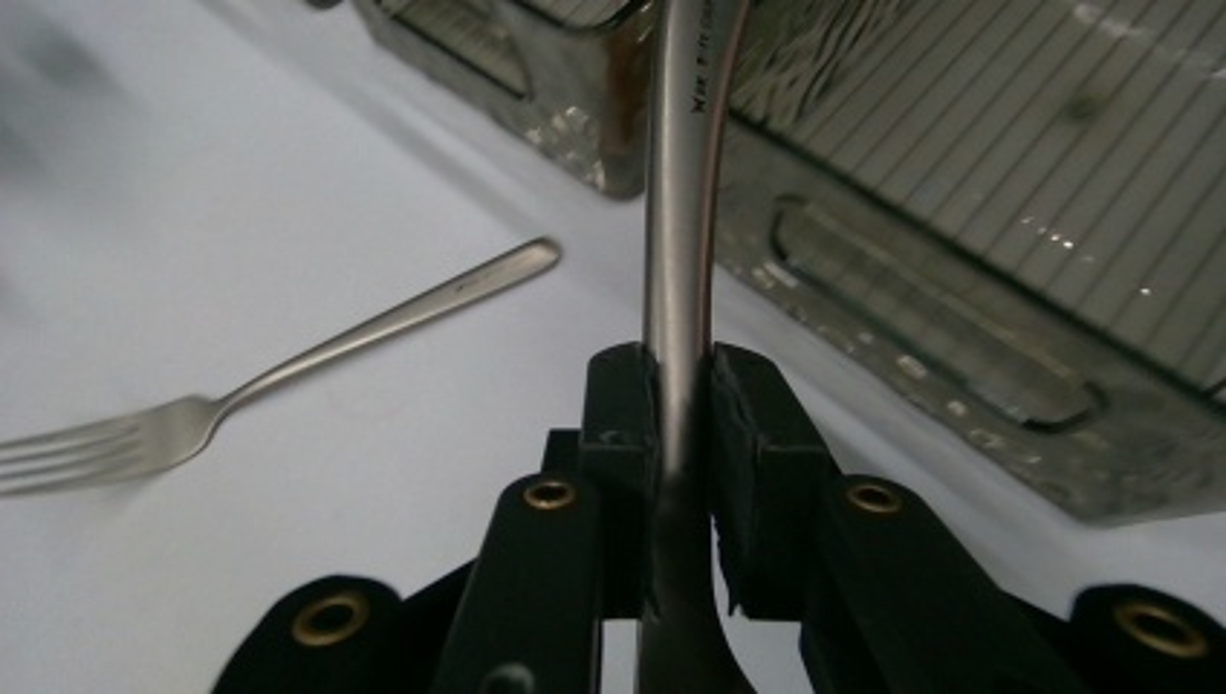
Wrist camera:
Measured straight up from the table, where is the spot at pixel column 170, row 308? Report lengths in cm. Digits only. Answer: 0.0
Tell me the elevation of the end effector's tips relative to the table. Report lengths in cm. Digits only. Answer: 8.6
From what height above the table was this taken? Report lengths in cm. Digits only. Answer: 19.3
